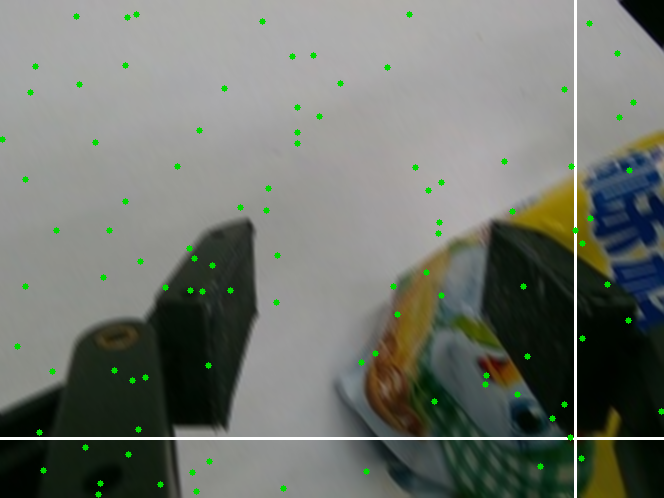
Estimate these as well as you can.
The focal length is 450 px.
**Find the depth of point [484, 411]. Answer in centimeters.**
13.3

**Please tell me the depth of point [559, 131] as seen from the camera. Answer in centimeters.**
35.0

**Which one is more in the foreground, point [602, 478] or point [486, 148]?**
point [602, 478]

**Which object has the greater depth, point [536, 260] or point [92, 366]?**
point [536, 260]

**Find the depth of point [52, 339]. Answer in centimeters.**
15.8

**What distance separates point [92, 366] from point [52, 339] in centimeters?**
11.8

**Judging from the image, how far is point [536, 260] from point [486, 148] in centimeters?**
24.1

